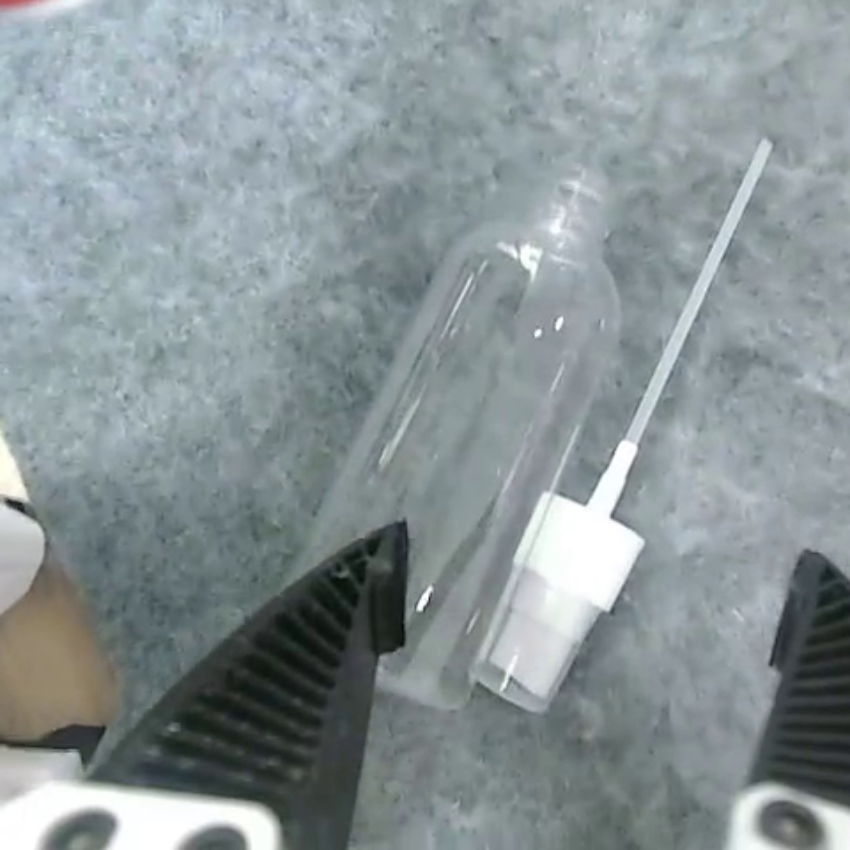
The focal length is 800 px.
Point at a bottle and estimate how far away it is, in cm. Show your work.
Pixel: (468, 434)
Edge pixels: (382, 384), (563, 461)
Apparent size = sqrt((563 - 382)**2 + (461 - 384)**2) = 197 px
True size ~ 4.5 cm
Depth = focal length * true size / apparent size = 800 * 4.5 / 197 = 18.3 cm
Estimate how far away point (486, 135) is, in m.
0.20
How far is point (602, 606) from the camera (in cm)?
16.1
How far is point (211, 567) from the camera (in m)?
0.17
